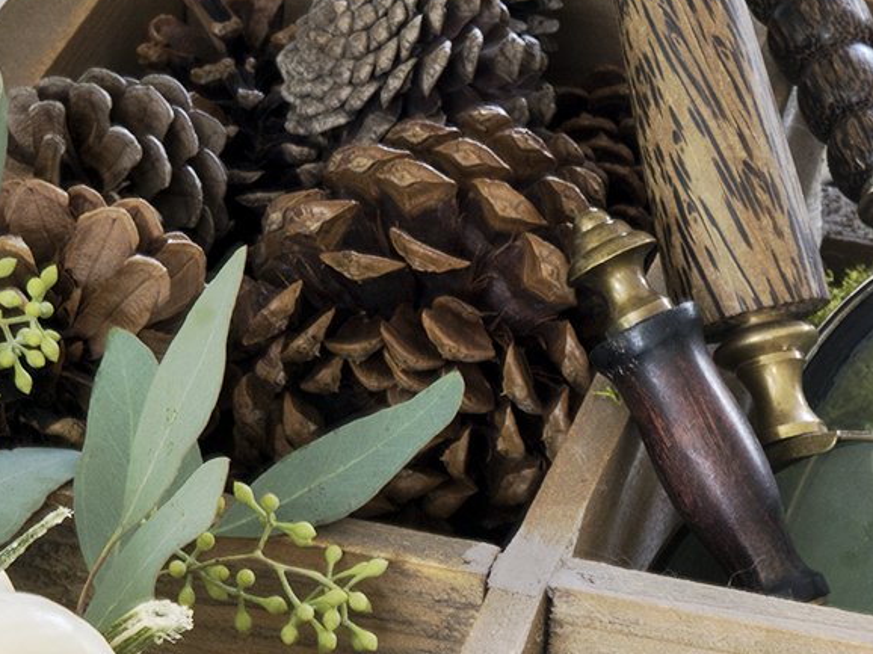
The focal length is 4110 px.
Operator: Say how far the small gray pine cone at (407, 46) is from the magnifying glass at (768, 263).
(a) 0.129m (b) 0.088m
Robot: b
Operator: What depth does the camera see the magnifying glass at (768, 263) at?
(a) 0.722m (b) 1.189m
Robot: a
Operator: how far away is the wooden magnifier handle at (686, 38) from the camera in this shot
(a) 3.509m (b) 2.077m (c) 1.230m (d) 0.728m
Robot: d
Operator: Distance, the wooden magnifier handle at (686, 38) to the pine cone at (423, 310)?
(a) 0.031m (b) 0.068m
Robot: b
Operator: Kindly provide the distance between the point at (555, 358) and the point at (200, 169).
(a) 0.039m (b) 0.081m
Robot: b
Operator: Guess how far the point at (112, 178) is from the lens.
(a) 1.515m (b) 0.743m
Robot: b
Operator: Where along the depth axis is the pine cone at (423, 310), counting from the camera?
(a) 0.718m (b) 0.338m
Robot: a
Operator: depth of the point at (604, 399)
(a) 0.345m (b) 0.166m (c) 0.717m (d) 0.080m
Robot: c
